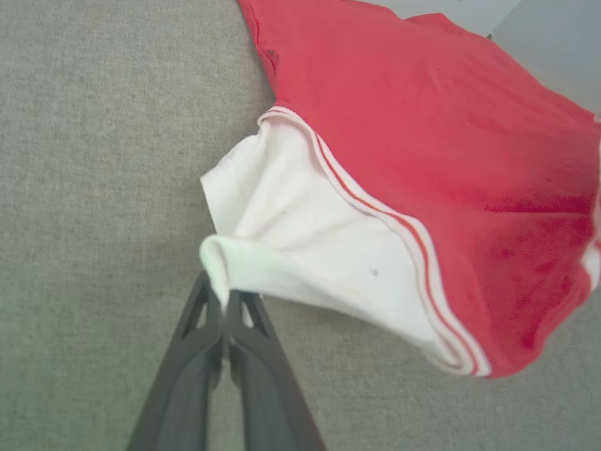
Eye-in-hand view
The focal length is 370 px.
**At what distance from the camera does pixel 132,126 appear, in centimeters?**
20.0cm

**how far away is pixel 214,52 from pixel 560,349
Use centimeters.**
30.1cm

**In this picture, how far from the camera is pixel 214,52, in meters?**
0.254m

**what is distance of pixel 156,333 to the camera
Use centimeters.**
16.4cm

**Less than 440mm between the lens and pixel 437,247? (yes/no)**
yes

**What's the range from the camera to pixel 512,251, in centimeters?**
26.6cm

